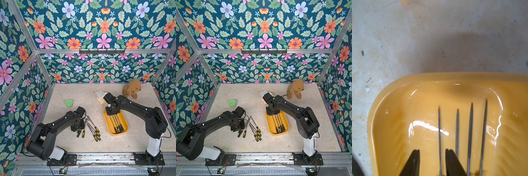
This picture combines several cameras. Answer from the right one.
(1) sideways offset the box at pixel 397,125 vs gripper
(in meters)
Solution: Compared with the fingertips, the box at pixel 397,125 sits off to the side by 0.043 meters to the left.
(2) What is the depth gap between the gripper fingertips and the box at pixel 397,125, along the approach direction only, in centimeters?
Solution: The box at pixel 397,125 lies ahead of the gripper tips, along the gripper axis, by 5.0 centimeters.
